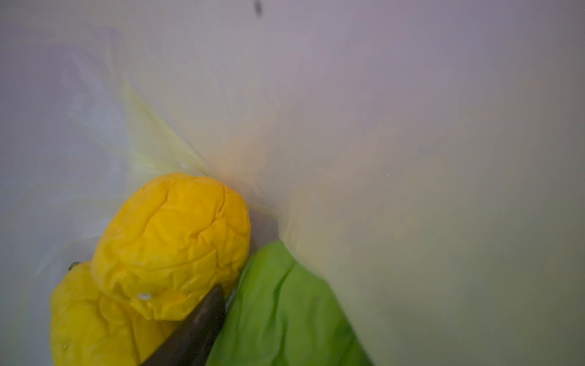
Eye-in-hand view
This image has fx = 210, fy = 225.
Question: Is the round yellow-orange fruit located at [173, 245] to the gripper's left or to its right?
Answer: My answer: left.

